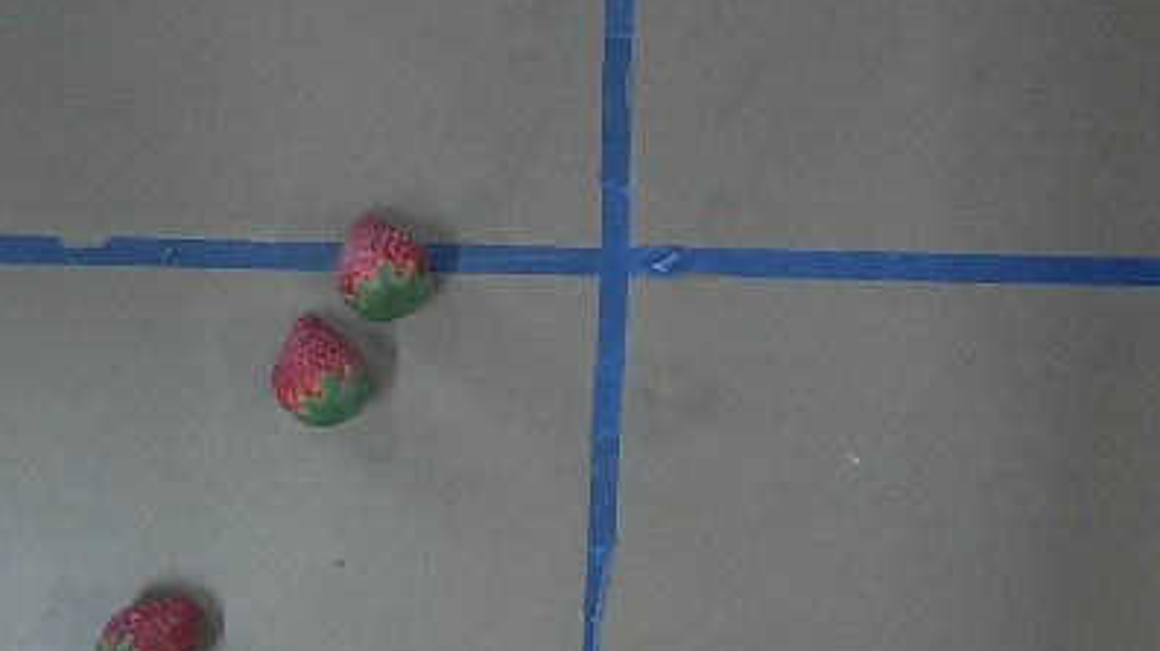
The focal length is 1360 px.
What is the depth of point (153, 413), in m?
0.472
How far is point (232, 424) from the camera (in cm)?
47.3
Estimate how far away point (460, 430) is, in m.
0.475
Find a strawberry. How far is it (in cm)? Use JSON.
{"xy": [384, 278], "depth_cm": 43.7}
